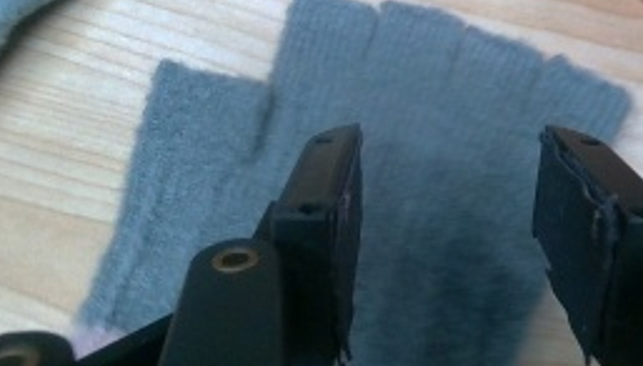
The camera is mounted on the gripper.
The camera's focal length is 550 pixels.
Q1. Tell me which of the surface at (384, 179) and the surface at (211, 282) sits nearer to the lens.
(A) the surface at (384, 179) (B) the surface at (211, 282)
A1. (B)

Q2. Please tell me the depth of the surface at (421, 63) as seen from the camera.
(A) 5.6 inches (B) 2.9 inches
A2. (A)

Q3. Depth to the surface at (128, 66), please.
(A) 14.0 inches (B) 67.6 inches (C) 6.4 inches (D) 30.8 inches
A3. (C)

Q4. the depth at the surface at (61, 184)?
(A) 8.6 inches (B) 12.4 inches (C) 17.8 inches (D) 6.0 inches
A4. (D)

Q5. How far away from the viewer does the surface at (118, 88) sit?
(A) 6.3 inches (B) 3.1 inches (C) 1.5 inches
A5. (A)

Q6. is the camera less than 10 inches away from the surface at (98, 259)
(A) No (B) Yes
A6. (B)

